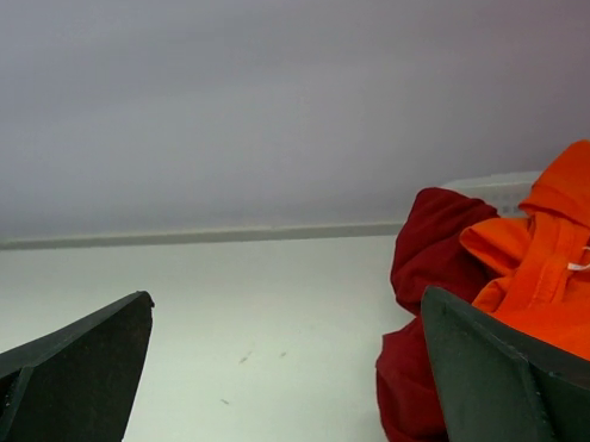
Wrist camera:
The 3D distance between the spot at pixel (29, 156) and the spot at pixel (570, 263) comes to 73.3cm.
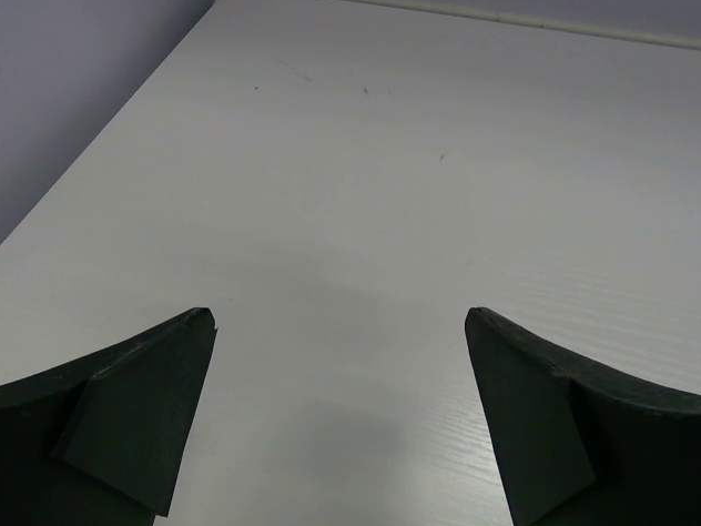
The 3D distance between the spot at pixel (436, 67) and the spot at pixel (428, 512) comes to 33.5cm.
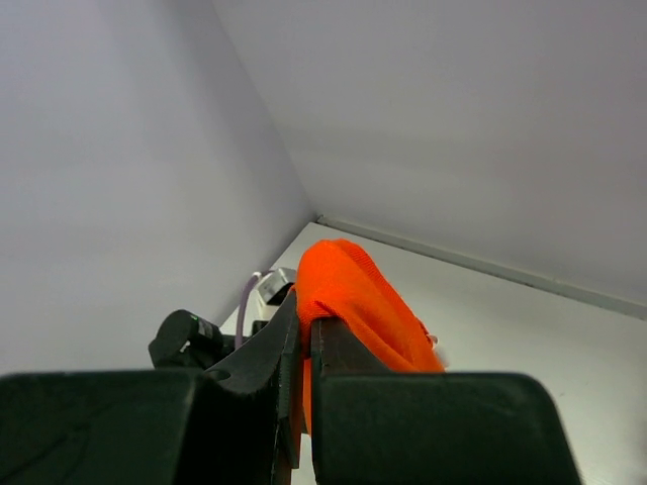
The 3D distance between the spot at pixel (197, 100) and the spot at pixel (128, 179) comes to 20.4cm.
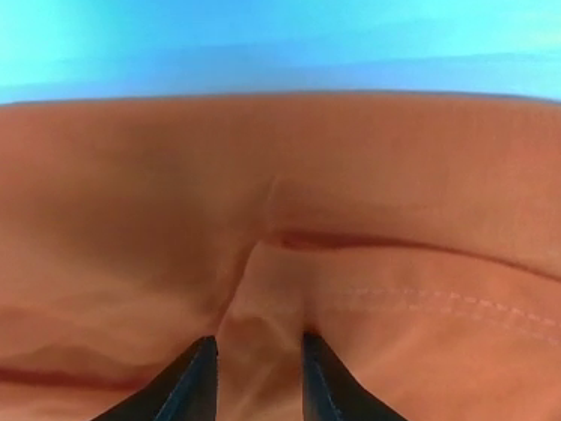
The 3D distance between the spot at pixel (83, 0) and the spot at pixel (459, 173) comes to 8.8cm.
